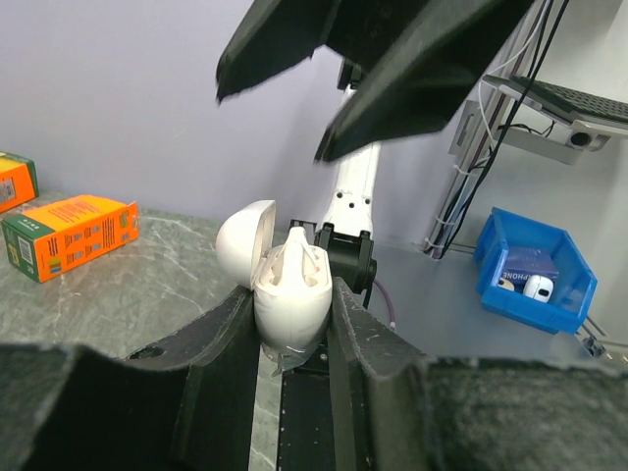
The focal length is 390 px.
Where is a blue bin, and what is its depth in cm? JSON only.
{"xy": [552, 314], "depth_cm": 62.5}
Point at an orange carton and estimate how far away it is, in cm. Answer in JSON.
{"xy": [55, 237], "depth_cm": 49.4}
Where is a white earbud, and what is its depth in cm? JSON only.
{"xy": [540, 287], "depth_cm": 69.9}
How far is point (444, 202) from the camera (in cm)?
76.7
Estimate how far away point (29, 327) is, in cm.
44.3
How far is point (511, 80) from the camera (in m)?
0.574
